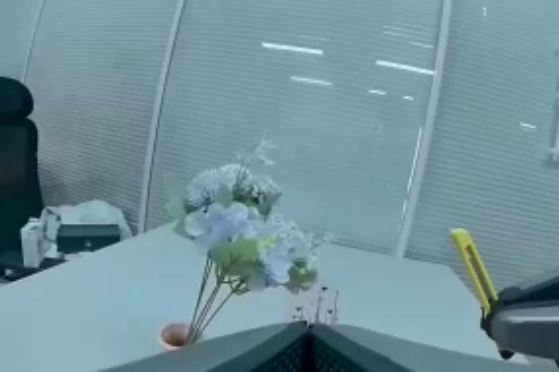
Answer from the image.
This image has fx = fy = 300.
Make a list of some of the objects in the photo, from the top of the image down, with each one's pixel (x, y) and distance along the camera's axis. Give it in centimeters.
white plastic bag: [95, 211], 114.7 cm
blue flower bouquet: [229, 213], 25.0 cm
terracotta flower pot: [176, 335], 27.6 cm

